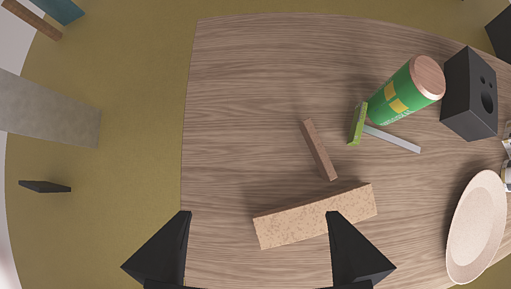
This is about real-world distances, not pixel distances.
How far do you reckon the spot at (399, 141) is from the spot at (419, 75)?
About 15 cm
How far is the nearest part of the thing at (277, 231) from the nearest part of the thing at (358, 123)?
About 5 cm
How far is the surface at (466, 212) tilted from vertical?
About 90 deg
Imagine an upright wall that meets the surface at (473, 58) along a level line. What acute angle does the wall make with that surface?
About 90 deg
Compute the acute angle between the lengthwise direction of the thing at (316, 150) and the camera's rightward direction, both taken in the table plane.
About 66 deg
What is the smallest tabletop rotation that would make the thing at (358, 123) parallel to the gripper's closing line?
About 71 deg
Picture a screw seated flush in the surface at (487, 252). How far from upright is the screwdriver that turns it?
About 35 deg
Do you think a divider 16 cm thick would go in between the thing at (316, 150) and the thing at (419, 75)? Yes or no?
No
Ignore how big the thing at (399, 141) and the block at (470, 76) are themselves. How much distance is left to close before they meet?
About 7 cm
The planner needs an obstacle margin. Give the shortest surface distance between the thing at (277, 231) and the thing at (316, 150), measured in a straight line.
About 2 cm
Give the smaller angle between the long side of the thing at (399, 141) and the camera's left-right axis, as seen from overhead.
About 19 deg
